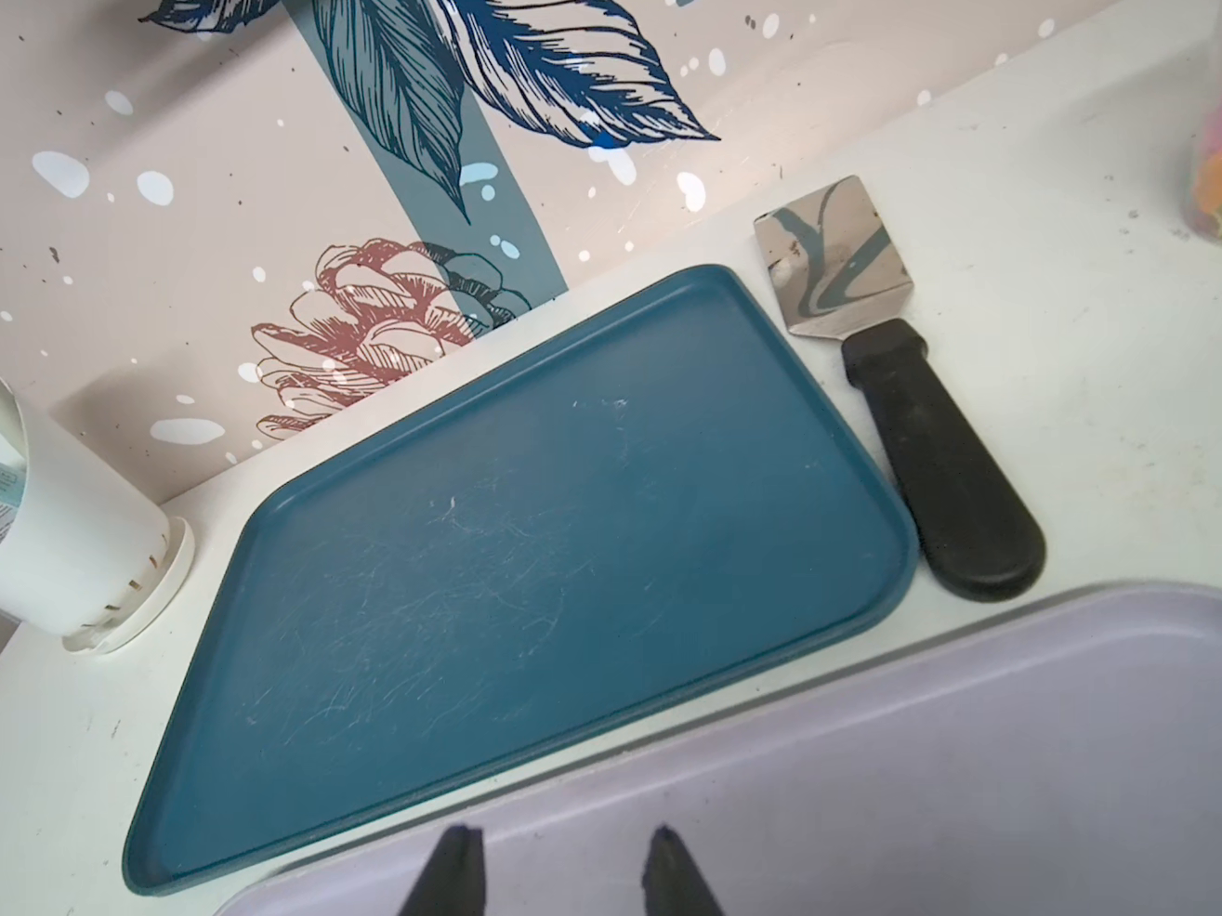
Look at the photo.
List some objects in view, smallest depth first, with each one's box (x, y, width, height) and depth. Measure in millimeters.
- blue tray: [124, 268, 792, 625], 297 mm
- black handled spatula: [756, 177, 290, 424], 348 mm

